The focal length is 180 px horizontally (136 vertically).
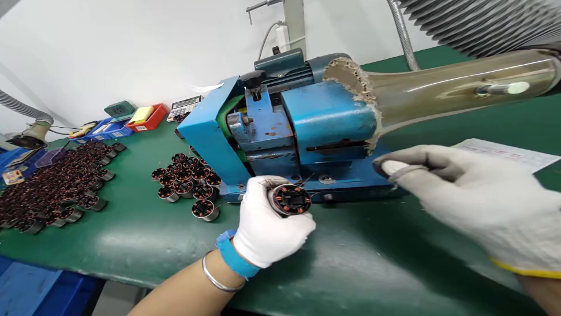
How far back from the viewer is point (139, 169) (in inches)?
19.68

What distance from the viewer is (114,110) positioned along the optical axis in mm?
674

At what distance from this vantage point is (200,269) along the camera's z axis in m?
0.214

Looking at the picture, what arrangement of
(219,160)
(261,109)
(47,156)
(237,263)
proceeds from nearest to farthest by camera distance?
1. (237,263)
2. (219,160)
3. (261,109)
4. (47,156)

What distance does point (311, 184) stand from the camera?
32.2cm

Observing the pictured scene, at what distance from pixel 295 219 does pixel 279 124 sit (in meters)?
0.149

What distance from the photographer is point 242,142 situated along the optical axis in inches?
9.21

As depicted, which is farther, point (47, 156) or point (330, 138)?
point (47, 156)

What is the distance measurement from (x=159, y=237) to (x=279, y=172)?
11.64 inches

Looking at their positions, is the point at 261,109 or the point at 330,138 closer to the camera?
the point at 330,138

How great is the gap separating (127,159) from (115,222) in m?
0.358

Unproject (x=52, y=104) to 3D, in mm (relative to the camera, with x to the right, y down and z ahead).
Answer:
(-1263, -416, 637)

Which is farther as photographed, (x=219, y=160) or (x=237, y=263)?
(x=219, y=160)

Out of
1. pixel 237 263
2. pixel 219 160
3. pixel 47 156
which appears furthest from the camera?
pixel 47 156

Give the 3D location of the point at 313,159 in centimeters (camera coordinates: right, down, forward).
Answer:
(3.8, 0.2, 27.4)

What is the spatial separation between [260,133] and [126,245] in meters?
0.403

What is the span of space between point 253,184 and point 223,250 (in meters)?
0.115

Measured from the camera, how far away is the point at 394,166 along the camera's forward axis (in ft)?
0.755

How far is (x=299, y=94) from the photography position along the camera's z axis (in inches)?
11.35

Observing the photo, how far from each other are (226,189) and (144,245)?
0.228 metres

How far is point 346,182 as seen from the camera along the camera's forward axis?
326mm

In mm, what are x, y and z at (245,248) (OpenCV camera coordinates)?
(-39, 136, 211)

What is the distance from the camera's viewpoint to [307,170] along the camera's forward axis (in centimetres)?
34.0
